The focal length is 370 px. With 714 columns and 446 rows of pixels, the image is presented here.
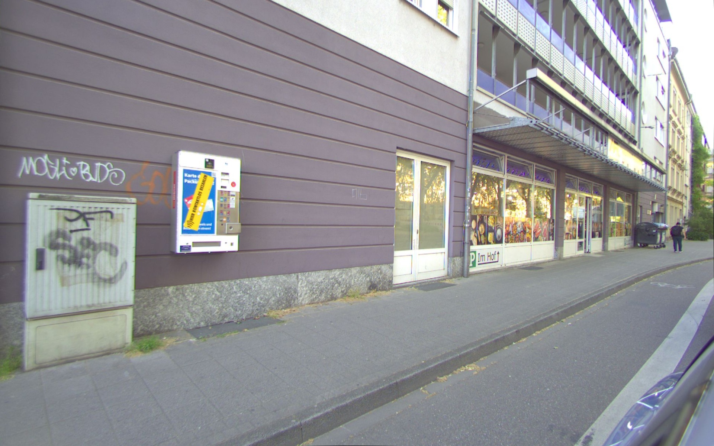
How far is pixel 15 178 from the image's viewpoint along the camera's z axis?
3.13 meters

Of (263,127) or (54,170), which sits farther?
(263,127)

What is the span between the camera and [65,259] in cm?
311

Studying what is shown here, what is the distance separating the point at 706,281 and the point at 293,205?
11.2 meters

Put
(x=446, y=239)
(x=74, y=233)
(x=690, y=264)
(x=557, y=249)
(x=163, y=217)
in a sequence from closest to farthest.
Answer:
(x=74, y=233)
(x=163, y=217)
(x=446, y=239)
(x=557, y=249)
(x=690, y=264)

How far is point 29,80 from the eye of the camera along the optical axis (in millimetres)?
3178

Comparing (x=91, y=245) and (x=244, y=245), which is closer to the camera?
(x=91, y=245)

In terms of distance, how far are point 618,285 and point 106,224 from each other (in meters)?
9.56

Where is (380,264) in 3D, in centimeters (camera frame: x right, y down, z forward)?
(47, 75, 629)

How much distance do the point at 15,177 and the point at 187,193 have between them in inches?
53.1

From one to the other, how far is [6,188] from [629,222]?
24815 mm

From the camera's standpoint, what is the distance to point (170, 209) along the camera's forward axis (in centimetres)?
399

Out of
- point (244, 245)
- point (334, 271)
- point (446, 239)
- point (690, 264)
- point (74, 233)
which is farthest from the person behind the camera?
point (690, 264)

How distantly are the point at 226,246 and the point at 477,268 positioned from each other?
6.45 m

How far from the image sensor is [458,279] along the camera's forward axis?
765cm

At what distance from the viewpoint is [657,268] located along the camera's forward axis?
36.7ft

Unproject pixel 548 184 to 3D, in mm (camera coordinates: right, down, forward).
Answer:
(6306, -1047, 11875)

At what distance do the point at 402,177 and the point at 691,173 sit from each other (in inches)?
2012

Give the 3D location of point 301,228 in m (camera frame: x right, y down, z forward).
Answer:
(-0.71, 0.12, 5.16)

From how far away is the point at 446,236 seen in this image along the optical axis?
26.0 feet

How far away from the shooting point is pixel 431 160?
747 cm

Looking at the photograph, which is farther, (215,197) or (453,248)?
(453,248)

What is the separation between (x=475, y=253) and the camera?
875 cm
